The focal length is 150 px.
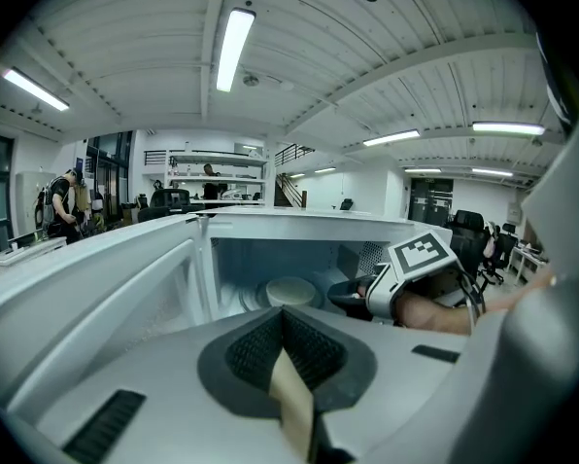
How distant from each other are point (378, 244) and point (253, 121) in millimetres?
3770

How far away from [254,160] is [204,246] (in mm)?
3044

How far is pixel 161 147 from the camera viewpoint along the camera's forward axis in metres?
3.348

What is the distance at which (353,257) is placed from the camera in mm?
341

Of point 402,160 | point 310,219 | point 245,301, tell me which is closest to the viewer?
point 310,219

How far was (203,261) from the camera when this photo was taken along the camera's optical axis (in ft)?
0.602

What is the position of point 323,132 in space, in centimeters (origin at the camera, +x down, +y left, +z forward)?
(-254.4, -91.0, 333.5)

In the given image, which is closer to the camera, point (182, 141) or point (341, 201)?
point (182, 141)

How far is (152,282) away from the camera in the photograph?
0.245 feet

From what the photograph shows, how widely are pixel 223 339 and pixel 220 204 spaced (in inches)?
118.83

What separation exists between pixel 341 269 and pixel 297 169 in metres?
5.661

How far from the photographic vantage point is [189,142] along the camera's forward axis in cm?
209.1

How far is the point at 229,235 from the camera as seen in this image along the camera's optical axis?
7.64 inches

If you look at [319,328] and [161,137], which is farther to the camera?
[161,137]

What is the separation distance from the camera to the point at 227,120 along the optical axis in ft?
8.483

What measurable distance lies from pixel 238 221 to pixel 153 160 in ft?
20.428

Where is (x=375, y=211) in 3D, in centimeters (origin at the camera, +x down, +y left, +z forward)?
(-69.3, -292.2, 461.8)

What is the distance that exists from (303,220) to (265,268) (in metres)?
0.317

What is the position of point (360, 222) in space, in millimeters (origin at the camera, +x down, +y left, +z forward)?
(-15, -108, 211)

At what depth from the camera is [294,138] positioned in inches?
134.54

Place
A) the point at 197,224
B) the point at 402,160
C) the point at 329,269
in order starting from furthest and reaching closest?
1. the point at 402,160
2. the point at 329,269
3. the point at 197,224

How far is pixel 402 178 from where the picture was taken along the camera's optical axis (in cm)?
449.3
